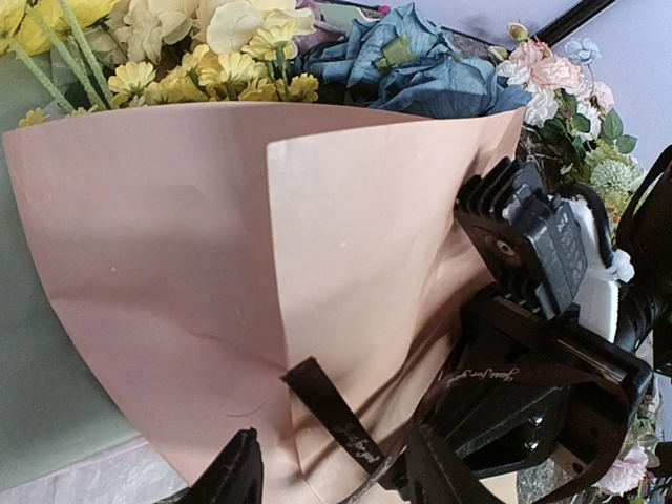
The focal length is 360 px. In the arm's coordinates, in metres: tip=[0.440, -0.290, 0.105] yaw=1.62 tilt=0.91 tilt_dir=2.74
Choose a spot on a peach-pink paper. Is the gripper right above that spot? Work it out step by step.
Peach-pink paper: at (217, 244)
Going straight down, the gripper lands at: (252, 420)
Offset right in the image ≈ -0.034 m
Offset up in the image ≈ 0.058 m
Image right, in the arm's axes = (cos(yaw), sin(yaw)) = (cos(1.62), sin(1.62)) = (-0.049, 0.999)
Image up, in the arm's axes = (-sin(yaw), cos(yaw)) = (-0.999, -0.049)
Move = offset right · image right + offset up · image up = -0.034 · (-0.049, 0.999) + 0.058 · (-0.999, -0.049) = (-0.056, -0.037) m
New position = tip + move = (0.440, -0.290) + (-0.056, -0.037) = (0.384, -0.327) m
Distance to move = √((-0.056)² + (-0.037)²) = 0.067 m
Lined up (within 0.02 m)? 0.067 ≥ 0.02, so no
